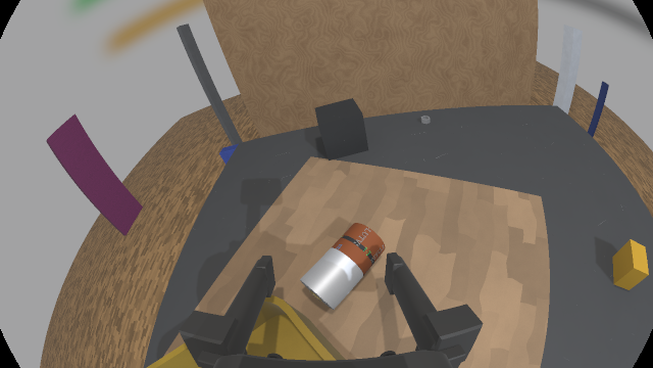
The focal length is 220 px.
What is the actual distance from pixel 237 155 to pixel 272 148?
0.233 feet

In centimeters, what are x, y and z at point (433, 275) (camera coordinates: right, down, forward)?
(8.3, 7.1, 14.9)

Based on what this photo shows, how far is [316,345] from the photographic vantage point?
10.1 centimetres

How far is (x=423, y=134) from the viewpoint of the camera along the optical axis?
0.279 metres

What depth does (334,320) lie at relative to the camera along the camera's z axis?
14.4 centimetres

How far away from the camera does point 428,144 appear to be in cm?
26.1

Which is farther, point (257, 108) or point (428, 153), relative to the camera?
point (257, 108)

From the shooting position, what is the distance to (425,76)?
37.5cm

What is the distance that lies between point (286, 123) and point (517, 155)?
44.0 cm

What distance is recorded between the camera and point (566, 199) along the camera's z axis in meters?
0.141

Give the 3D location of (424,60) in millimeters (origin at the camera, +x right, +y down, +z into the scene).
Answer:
(190, -237, 353)

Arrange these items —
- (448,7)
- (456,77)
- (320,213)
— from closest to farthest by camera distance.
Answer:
(320,213)
(448,7)
(456,77)

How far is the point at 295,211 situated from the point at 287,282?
81mm

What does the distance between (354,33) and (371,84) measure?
0.355ft

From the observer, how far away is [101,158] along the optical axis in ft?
5.075

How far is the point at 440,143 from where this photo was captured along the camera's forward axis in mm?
257

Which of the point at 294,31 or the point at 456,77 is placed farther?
the point at 456,77
